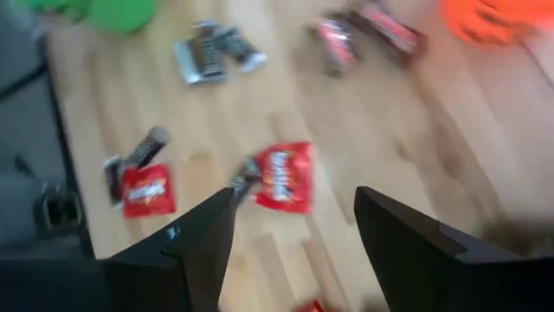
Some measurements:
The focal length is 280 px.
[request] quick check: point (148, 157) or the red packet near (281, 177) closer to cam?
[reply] The red packet near (281, 177)
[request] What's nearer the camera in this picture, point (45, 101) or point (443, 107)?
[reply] Point (443, 107)
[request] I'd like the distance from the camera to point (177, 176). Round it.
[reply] 15 inches
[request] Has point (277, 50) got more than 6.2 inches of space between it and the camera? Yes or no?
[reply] Yes
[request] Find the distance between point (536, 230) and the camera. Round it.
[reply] 10 inches
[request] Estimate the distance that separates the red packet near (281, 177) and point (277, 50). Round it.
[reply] 6 inches
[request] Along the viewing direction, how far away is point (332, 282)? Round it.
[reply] 12 inches
